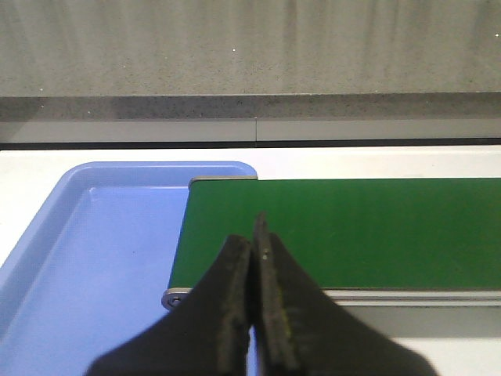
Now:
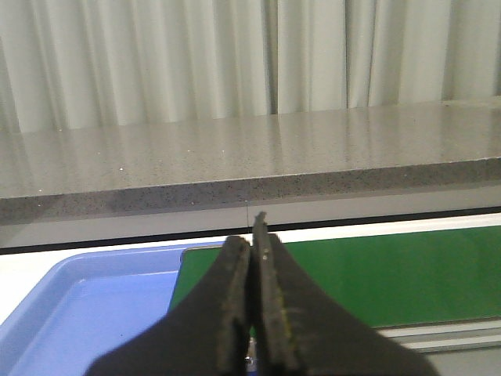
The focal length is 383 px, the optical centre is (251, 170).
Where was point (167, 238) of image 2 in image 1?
[174, 146]
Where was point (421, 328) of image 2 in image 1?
[416, 291]
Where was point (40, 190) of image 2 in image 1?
[41, 89]
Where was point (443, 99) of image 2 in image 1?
out of view
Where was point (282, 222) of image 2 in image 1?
[292, 138]
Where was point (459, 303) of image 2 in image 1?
[457, 267]
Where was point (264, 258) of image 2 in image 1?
on the gripper
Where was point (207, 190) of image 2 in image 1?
[216, 104]
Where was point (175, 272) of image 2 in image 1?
[183, 188]
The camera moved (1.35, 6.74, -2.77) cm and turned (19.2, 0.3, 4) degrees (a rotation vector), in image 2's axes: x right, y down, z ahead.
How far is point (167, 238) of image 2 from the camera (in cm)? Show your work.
Same point in image 1: (174, 146)
Lens distortion: small
Without the rotation = (174, 146) rotated by (-19.2, -0.3, -4) degrees = (172, 283)
Disparity in y = 283 − 238 = 45 px
Pixels from centre = 283 − 170 = 113 px
Depth = (focal length × move down − pixels from centre × move ahead) ÷ disparity = (383 × 6.74 − 113 × (-2.77)) ÷ 45 = (2581.42 − (-313.01)) ÷ 45 = 2894.43 ÷ 45 = 64.3 cm
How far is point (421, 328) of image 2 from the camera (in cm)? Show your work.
Same point in image 1: (416, 291)
Lens distortion: small
Without the rotation = (416, 291) rotated by (-19.2, -0.3, -4) degrees = (458, 440)
Disparity in y = 440 − 328 = 112 px
Pixels from centre = 440 − 170 = 270 px
Depth = (focal length × move down − pixels from centre × move ahead) ÷ disparity = (383 × 6.74 − 270 × (-2.77)) ÷ 112 = (2581.42 − (-747.9)) ÷ 112 = 3329.32 ÷ 112 = 29.7 cm
